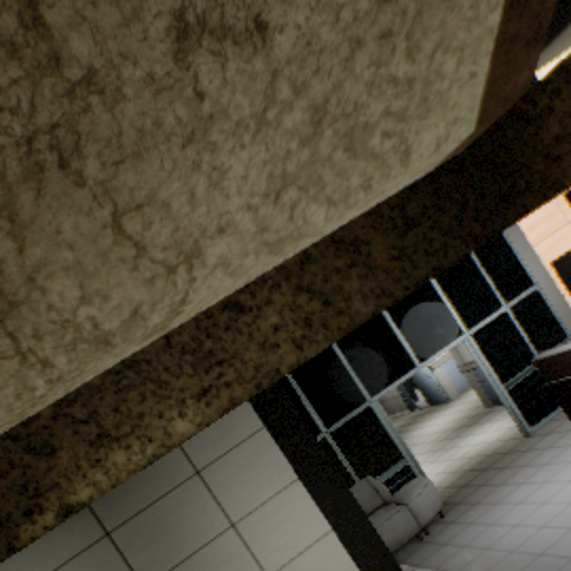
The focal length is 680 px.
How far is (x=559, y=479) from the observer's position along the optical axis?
9.03 metres

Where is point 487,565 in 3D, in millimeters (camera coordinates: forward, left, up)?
(7646, -2363, -3292)

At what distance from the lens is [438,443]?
587 inches

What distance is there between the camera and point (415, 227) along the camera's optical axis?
2.37 m

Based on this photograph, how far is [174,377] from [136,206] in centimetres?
63

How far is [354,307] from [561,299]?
447 inches

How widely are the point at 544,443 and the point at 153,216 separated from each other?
10.6m

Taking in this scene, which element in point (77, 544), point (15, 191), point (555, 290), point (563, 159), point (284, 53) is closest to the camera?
point (15, 191)

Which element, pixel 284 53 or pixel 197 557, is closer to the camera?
pixel 284 53

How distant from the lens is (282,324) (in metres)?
2.12

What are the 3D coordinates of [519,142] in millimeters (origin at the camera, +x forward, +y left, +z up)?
(2290, -699, 401)

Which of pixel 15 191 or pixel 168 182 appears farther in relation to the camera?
pixel 168 182

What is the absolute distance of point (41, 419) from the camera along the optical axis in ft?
5.96

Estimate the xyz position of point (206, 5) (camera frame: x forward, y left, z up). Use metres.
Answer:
(1.38, 0.15, 0.49)

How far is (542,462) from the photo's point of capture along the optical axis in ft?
32.9

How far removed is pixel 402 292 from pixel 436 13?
80 centimetres

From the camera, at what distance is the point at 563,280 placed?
41.5 feet

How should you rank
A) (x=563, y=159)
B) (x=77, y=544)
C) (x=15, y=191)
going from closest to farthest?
1. (x=15, y=191)
2. (x=563, y=159)
3. (x=77, y=544)

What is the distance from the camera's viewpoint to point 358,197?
6.69ft

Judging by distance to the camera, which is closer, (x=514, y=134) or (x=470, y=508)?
(x=514, y=134)

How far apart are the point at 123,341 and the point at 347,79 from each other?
0.82m

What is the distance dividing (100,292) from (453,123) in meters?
1.16

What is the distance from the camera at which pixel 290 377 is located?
35.1 feet
